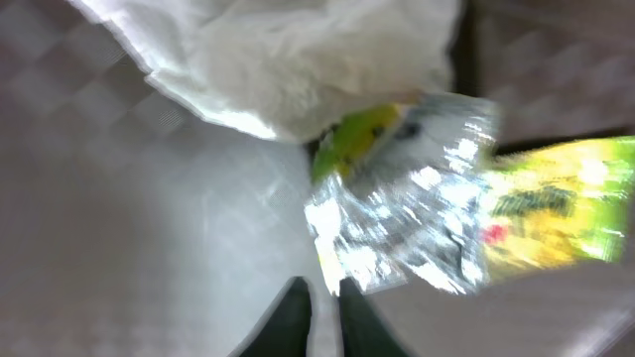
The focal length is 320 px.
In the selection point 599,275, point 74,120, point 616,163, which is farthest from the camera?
point 599,275

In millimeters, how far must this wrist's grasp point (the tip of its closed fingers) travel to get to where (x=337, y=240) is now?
20

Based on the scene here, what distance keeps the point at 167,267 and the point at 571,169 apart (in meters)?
0.173

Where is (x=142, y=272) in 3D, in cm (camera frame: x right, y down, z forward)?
(-7.9, 4.1, 14.2)

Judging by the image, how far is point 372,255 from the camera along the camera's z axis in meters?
0.109

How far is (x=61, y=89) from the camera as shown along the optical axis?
101 millimetres

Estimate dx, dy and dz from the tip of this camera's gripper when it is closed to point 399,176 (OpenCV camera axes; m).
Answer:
(0.024, -0.035, 0.000)

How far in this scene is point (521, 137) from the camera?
0.417 feet

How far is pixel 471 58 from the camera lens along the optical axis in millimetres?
110

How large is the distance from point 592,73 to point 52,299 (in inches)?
9.53

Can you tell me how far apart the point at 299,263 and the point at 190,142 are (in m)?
0.072

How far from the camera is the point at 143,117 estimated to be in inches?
4.27

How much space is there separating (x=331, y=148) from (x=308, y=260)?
68 mm

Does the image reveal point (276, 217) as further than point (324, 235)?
Yes

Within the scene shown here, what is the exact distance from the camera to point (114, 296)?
0.483ft

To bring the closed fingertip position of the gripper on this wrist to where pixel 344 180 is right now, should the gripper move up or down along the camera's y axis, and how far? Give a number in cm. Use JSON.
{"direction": "up", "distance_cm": 3.3}

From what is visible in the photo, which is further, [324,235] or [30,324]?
[30,324]

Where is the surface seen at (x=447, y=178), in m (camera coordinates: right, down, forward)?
(0.038, 0.000, 0.096)

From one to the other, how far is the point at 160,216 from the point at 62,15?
7.3 cm

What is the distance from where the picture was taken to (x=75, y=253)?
13.4 cm

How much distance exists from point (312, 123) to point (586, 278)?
18.3cm

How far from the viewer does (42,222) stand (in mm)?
125

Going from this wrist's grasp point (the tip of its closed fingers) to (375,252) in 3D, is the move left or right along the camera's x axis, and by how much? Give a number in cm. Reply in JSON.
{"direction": "right", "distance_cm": 2.0}

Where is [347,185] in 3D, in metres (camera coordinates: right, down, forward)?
(0.008, 0.002, 0.098)

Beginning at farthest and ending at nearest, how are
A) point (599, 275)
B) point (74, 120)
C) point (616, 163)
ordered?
point (599, 275), point (616, 163), point (74, 120)

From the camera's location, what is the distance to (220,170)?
0.397ft
